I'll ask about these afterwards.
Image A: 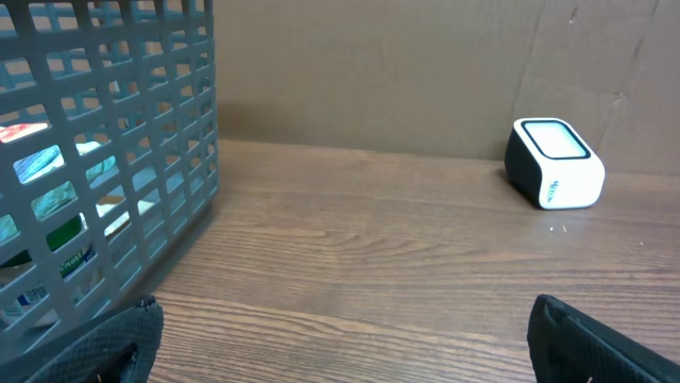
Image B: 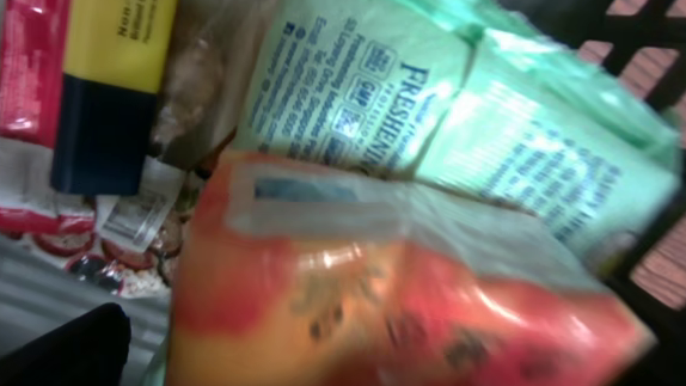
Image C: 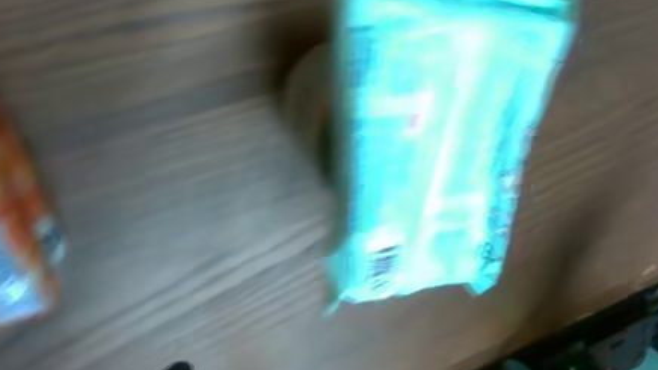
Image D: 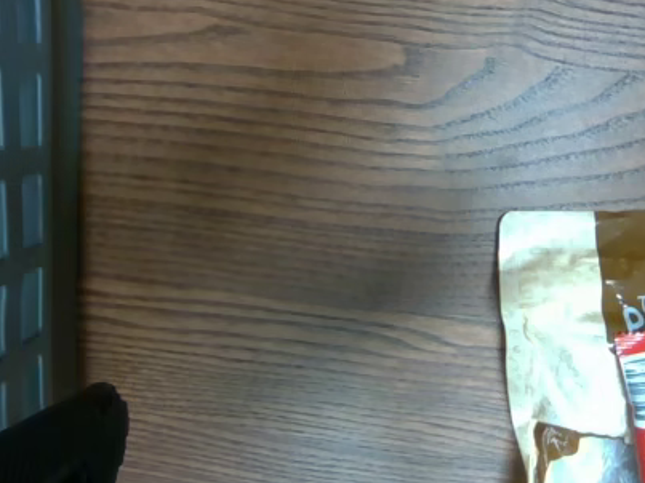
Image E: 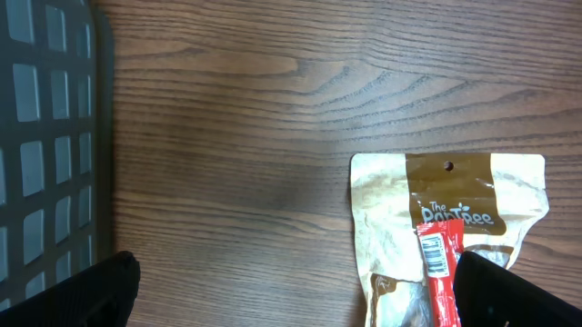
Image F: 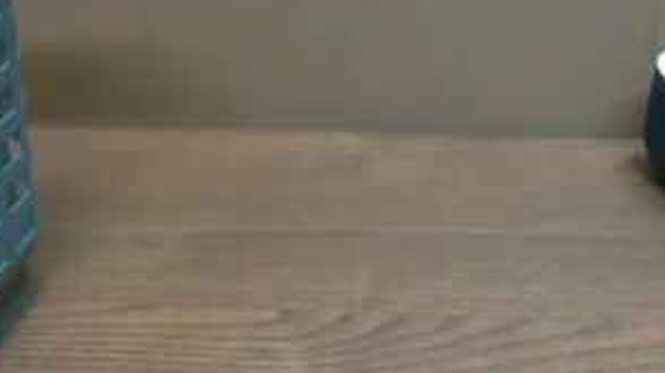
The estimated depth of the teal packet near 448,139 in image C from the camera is 15.5 centimetres.
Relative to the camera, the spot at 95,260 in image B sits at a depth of 14.9 centimetres.
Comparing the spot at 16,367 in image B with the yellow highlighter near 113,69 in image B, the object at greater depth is the yellow highlighter near 113,69 in image B.
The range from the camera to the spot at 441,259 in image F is 44.3 centimetres.
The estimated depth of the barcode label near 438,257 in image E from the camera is 22.1 centimetres.
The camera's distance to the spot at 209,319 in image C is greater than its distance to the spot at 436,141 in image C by 13.2 centimetres.
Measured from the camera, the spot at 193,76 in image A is 31.8 centimetres away.
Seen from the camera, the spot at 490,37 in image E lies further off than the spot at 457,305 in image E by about 14.0 centimetres.
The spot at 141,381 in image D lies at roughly 27.6 centimetres from the camera.
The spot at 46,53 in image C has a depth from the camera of 20.3 centimetres.
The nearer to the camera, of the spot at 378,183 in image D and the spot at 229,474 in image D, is the spot at 378,183 in image D.
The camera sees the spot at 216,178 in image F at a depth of 55.3 centimetres.
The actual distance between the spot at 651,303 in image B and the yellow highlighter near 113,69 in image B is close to 15.2 centimetres.
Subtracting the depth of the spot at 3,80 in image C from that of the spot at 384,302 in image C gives 13.0 centimetres.
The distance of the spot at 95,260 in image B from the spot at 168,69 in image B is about 8.3 centimetres.
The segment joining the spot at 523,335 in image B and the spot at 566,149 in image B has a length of 4.8 centimetres.
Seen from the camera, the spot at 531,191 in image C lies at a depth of 33.8 centimetres.
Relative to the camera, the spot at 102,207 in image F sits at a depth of 51.6 centimetres.
